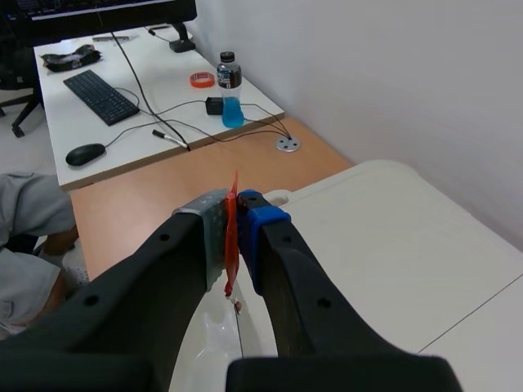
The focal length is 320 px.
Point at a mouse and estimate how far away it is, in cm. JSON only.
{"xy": [86, 154], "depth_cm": 89.1}
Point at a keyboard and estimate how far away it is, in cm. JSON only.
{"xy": [102, 95], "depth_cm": 112.7}
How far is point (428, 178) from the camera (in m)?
0.674
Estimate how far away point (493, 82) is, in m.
0.491
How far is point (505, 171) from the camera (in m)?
0.528
